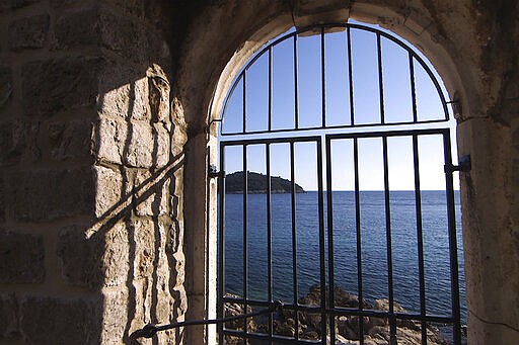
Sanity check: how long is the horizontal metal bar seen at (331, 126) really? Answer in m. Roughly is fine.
1.5

